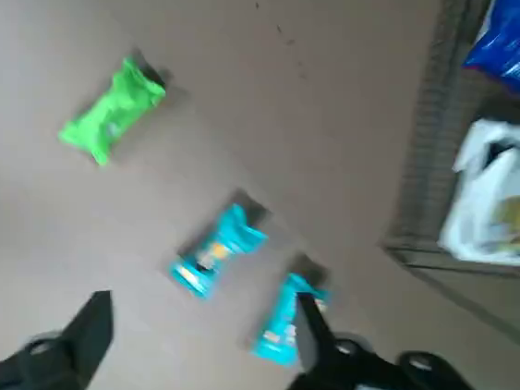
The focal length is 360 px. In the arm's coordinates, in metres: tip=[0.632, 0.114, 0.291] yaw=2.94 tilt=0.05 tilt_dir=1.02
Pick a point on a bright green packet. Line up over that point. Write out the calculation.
Bright green packet: at (133, 94)
Spot straight below the gripper: (223, 180)
Error right in the picture ≈ -0.097 m
Error up in the picture ≈ 0.102 m
Picture right, in the arm's axes = (cos(yaw), sin(yaw)) = (cos(2.94), sin(2.94)) = (-0.980, 0.200)
Picture up, in the arm's axes = (-sin(yaw), cos(yaw)) = (-0.200, -0.980)
Move = error right * picture right + error up * picture up = -0.097 * (-0.980, 0.200) + 0.102 * (-0.200, -0.980) = (0.075, -0.119) m
New position = tip + move = (0.632, 0.114) + (0.075, -0.119) = (0.707, -0.005) m
Length of the move = sqrt(0.075^2 + (-0.119)^2) = 0.141 m
Already lined up (within 0.02 m)? 0.141 >= 0.02, so no
